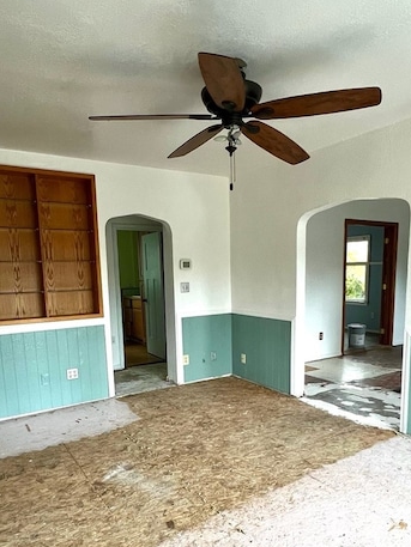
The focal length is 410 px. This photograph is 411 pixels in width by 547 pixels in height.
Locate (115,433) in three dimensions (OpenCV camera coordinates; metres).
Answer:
(-0.83, 1.50, 3.55)

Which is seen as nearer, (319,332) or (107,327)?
(107,327)

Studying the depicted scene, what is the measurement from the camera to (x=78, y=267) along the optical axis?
15.4ft

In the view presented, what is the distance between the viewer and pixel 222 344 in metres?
5.55

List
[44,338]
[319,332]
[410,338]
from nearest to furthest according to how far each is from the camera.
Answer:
1. [410,338]
2. [44,338]
3. [319,332]

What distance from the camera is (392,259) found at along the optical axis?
7.24 meters

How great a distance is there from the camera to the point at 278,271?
4.90m

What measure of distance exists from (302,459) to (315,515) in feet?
2.42

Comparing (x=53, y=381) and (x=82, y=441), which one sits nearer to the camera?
(x=82, y=441)

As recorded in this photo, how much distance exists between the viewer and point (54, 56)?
257 centimetres

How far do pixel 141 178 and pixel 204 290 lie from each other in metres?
1.57

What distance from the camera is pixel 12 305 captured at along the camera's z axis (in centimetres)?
434

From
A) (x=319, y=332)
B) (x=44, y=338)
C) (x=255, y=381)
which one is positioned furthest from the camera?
(x=319, y=332)

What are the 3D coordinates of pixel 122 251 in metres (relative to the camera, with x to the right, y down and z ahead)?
(-1.62, -0.33, 8.13)

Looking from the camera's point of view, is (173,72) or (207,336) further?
(207,336)

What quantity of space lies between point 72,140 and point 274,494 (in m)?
3.52

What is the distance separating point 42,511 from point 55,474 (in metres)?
0.48

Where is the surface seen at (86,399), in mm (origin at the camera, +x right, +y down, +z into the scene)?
(-1377, 1494, 4537)

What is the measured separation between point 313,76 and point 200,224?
278 cm

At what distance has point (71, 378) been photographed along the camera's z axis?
448 centimetres

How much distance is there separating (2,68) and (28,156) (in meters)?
1.81

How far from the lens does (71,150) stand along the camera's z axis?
435 cm

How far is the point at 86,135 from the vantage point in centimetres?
389
